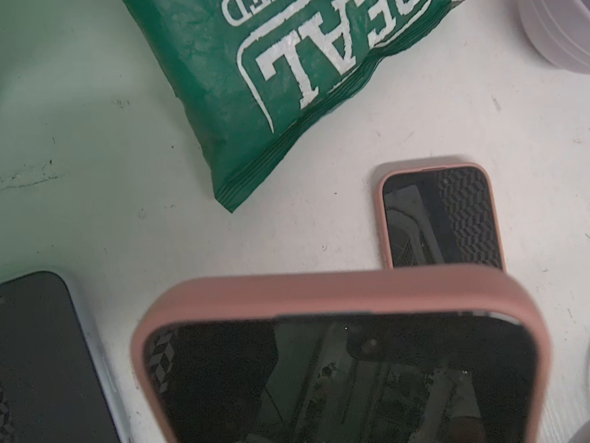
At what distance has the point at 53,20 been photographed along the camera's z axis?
0.719 feet

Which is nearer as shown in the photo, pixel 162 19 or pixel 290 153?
pixel 162 19

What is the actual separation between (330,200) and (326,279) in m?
0.168

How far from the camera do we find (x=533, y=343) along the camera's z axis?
0.192 ft

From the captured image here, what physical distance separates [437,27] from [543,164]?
4.45 inches

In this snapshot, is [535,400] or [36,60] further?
[36,60]

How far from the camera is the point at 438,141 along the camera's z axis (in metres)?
0.250

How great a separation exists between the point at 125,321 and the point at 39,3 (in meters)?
0.166

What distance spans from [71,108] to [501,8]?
0.927ft

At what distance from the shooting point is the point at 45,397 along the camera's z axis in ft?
0.623

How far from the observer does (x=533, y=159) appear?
0.261 m

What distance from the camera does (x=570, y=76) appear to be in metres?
0.275

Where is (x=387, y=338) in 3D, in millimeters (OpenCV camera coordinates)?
(15, 18, 63)

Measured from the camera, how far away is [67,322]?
0.195 meters

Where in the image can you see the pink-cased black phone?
[344, 408]

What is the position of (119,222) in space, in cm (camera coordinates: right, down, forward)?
(-9.1, 0.1, 21.2)

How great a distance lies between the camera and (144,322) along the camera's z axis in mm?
68

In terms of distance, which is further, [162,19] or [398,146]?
[398,146]
